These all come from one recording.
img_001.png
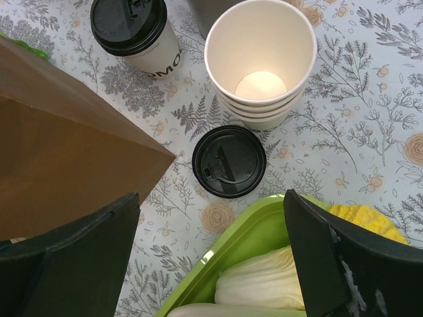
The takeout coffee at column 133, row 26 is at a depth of 295 millimeters.
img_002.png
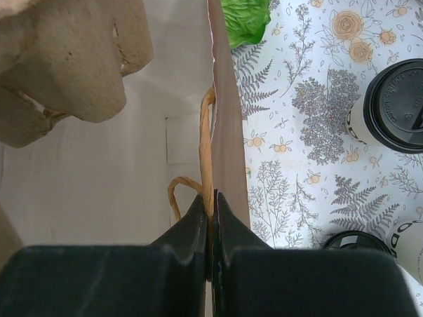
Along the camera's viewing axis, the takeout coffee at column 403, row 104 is 253 millimeters out.
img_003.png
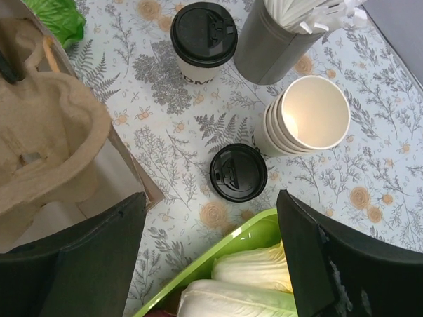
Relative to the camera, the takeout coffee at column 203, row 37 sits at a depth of 358 millimeters.
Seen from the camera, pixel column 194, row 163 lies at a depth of 452 millimeters.
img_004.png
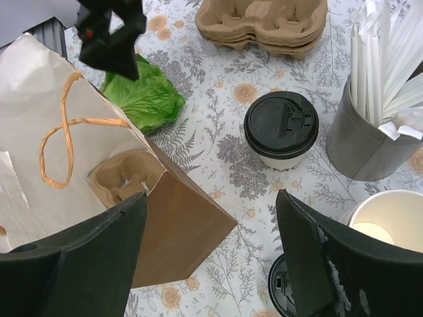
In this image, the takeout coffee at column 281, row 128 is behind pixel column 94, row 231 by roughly 234 millimeters.
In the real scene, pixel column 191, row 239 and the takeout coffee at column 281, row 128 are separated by 162 millimeters, point to point.
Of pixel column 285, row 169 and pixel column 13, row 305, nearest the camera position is pixel column 13, row 305.
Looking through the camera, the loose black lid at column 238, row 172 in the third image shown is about 441 millimeters away.
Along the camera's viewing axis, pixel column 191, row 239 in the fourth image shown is 290 millimeters out.
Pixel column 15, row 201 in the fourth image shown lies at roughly 243 millimeters from the camera.
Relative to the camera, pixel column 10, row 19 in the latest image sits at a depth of 672 millimeters.
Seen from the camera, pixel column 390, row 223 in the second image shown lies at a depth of 361 millimeters.
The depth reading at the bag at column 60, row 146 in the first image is 195 millimeters.
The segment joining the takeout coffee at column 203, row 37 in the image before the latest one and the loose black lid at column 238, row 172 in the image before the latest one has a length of 205 millimeters.
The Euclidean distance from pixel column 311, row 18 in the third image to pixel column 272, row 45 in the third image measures 94 millimeters.
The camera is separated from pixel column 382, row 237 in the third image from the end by 362 millimeters.
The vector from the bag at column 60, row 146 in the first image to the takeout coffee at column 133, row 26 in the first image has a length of 168 millimeters.
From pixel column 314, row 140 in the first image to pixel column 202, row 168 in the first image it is 149 millimeters.
